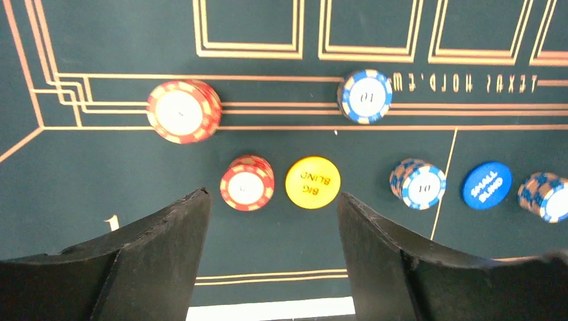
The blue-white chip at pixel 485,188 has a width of 5.0 centimetres.
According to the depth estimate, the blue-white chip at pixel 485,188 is 27.8 centimetres from the camera.
